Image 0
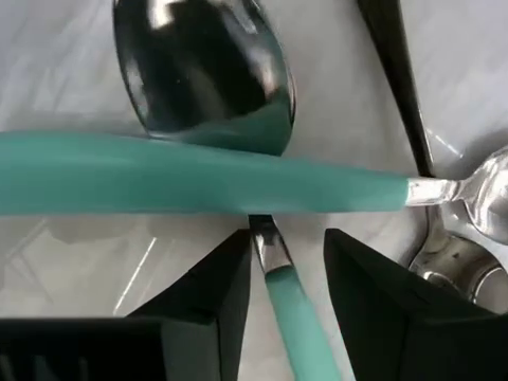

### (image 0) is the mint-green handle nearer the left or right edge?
left

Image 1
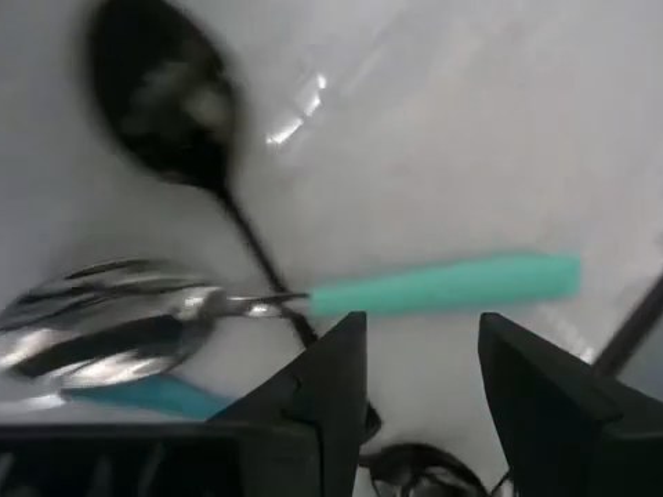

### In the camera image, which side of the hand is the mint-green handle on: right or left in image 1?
right

